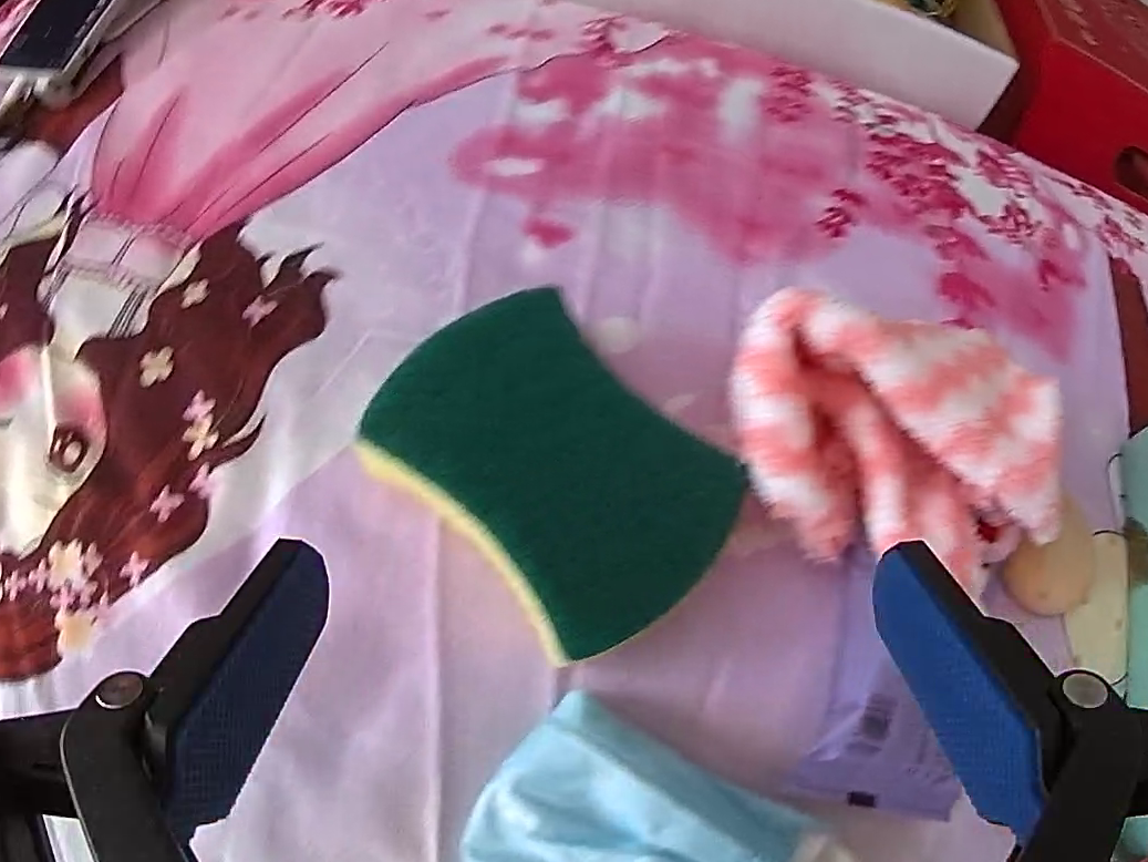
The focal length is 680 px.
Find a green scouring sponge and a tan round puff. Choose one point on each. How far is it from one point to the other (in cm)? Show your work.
Green scouring sponge: at (556, 471), depth ≈ 17.5 cm
Tan round puff: at (1054, 571), depth ≈ 19.3 cm
Gap in the image plane ≈ 17.9 cm
Depth gap = 19.3 - 17.5 = 1.8 cm
Distance = √(gap in the image plane² + depth gap²) = √(17.9² + 1.8²) = 18.0 cm
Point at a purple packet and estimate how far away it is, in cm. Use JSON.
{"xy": [866, 715], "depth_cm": 16.0}
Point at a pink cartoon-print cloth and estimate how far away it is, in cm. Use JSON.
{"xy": [401, 172], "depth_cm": 25.4}
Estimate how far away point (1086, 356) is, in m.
0.260
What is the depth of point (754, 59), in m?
0.327
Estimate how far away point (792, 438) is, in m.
0.172
